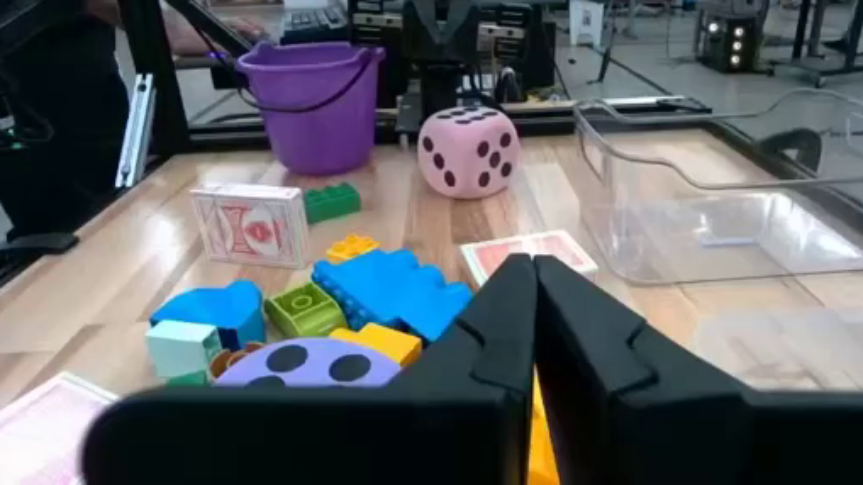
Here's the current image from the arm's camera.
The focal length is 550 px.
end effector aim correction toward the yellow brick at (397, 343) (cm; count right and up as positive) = -6.0, -14.3
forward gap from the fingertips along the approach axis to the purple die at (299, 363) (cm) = 9.4
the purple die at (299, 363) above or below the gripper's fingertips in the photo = below
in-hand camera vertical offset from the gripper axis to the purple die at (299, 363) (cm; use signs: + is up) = -9.6
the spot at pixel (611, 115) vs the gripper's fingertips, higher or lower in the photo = higher
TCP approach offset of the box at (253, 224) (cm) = 31.2
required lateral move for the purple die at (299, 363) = left
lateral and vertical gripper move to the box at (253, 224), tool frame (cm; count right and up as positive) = -19.8, -13.4
